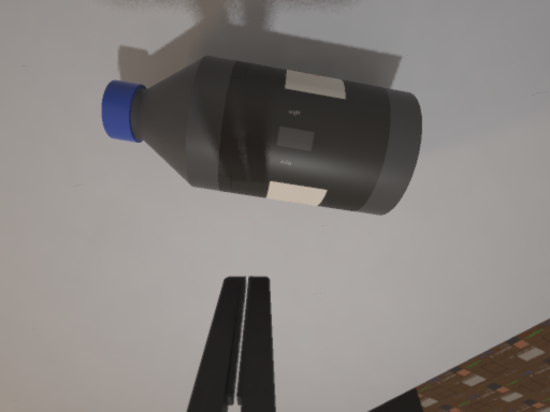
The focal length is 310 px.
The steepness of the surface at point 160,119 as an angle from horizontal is 40 deg.
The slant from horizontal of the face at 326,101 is 57 deg.
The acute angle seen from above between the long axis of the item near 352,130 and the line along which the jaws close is 10 deg.
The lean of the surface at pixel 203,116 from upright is 62 deg.
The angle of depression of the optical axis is 55 deg.
